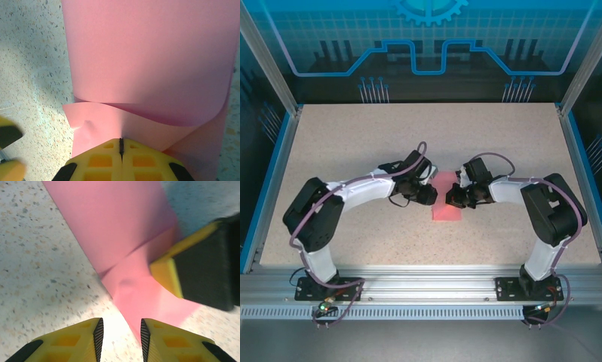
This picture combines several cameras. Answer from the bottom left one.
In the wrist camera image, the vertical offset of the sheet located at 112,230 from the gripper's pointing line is 4.6 cm up.
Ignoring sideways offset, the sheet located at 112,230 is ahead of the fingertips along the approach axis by 6.8 cm.
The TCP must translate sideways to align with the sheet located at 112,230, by 0.9 cm left.
